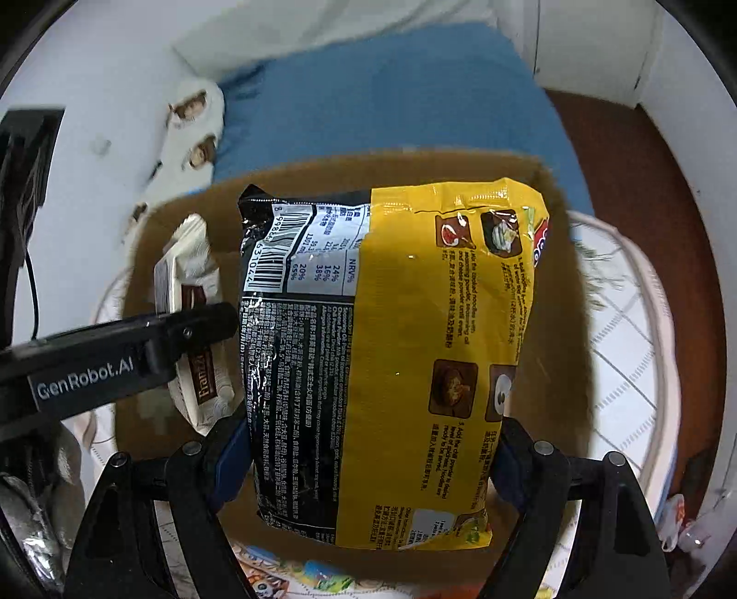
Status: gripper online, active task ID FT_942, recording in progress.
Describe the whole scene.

A black gripper with blue pads holds a large yellow and black food packet above an open cardboard box, which also has a smaller white and brown packet inside. The box rests on a surface with a pale patterned cover, and behind it are a blue sheet, white walls and a reddish-brown floor.

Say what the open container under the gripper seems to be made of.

It seems to be made of cardboard.

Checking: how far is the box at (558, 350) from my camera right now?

The distance from the camera to the box at (558, 350) is 0.122 m.

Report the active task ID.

FT_942

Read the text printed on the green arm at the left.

The arm is black, not green; it reads "GenRobot.AI".

